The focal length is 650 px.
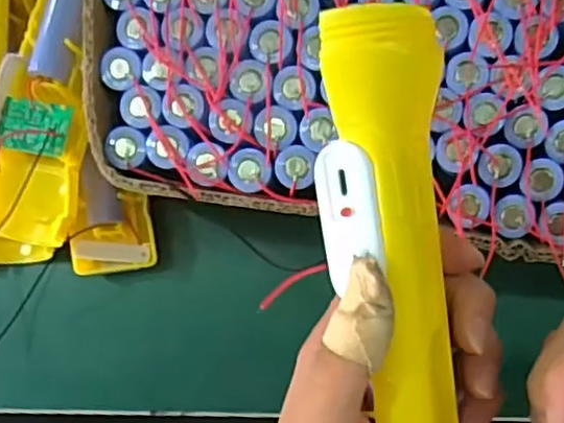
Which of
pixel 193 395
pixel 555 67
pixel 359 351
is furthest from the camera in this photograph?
pixel 193 395

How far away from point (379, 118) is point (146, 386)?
24.7 cm

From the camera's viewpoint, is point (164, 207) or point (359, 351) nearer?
point (359, 351)

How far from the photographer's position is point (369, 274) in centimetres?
18.5

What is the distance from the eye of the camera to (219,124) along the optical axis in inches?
11.21

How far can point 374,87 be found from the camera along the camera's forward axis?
0.641ft

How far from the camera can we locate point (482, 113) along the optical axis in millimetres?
272

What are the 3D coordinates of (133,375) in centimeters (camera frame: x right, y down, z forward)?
(-8.5, 9.5, 38.0)

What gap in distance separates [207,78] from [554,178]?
5.95 inches

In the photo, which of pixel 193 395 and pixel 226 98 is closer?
pixel 226 98

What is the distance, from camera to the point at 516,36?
0.273 m

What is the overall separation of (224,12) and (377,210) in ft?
0.448

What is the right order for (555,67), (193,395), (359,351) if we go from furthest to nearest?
(193,395) > (555,67) > (359,351)

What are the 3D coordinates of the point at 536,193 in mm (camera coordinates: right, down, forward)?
(107, -8, 268)

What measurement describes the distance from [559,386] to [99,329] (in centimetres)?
27.3

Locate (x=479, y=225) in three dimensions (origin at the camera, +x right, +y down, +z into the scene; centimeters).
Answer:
(8.3, 0.6, 26.8)

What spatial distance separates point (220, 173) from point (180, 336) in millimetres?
130

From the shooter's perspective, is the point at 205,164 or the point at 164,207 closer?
the point at 205,164

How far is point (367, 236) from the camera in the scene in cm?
19.7

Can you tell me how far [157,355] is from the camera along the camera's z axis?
0.377 metres

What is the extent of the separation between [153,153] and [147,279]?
0.358 feet

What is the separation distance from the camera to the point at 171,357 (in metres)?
0.376

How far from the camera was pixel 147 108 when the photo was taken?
29.2 centimetres
